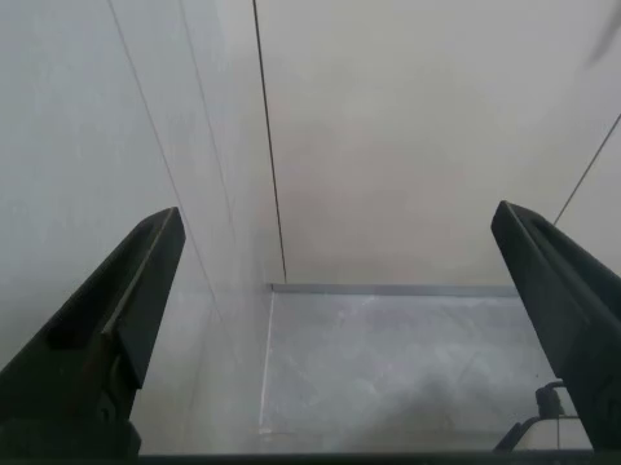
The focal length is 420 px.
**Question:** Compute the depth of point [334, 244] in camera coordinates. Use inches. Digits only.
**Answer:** 25.9

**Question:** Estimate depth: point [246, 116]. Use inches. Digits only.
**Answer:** 18.2

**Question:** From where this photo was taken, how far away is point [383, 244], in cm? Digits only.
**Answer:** 65.4

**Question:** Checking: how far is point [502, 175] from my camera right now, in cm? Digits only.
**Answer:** 53.8

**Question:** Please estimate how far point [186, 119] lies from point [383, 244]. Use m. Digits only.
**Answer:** 0.429

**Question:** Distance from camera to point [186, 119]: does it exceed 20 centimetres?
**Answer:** Yes

